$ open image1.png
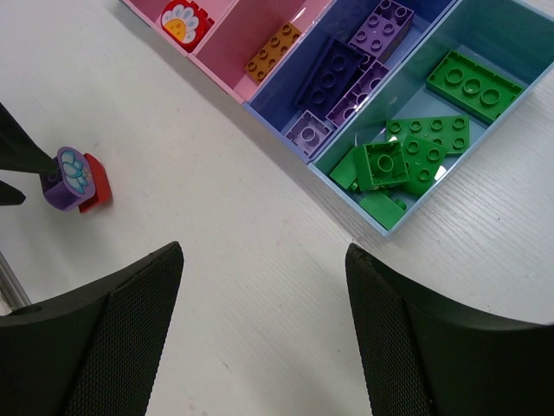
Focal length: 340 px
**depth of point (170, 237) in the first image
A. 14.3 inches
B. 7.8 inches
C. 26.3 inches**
A

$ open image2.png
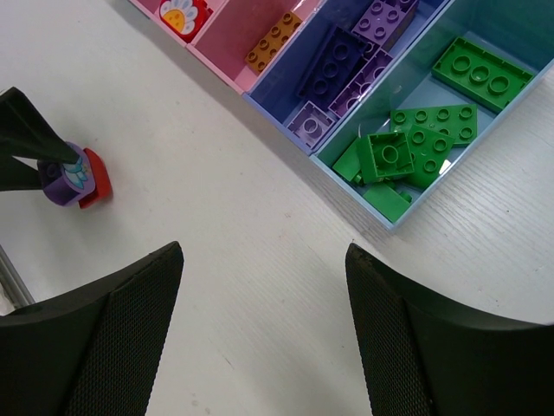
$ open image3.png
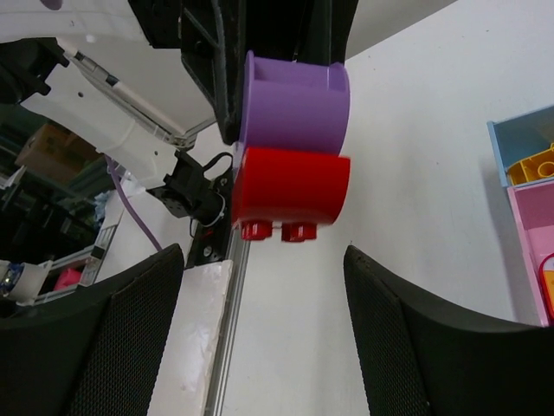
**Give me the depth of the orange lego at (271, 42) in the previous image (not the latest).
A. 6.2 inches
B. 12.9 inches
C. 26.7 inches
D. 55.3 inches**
B

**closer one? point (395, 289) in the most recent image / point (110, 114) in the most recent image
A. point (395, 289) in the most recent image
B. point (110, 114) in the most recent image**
A

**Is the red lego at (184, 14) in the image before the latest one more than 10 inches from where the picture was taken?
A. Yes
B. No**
A

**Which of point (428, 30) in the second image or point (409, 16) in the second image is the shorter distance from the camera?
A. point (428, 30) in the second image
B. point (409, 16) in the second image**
A

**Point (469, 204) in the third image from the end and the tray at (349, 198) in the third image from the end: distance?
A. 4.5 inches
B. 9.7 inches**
A

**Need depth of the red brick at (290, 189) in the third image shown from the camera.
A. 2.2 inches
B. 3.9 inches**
B

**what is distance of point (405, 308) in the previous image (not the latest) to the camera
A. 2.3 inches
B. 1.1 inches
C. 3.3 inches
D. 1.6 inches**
C

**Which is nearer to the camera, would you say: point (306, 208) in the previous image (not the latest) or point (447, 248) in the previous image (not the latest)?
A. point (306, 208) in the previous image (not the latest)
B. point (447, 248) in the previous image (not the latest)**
B

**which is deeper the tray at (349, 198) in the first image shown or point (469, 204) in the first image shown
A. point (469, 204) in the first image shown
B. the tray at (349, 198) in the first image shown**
A

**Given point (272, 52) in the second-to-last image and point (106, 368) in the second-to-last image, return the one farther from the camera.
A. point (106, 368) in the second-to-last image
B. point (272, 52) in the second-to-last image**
B

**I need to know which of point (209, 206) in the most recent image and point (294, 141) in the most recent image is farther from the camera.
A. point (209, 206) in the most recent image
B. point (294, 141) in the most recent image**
A

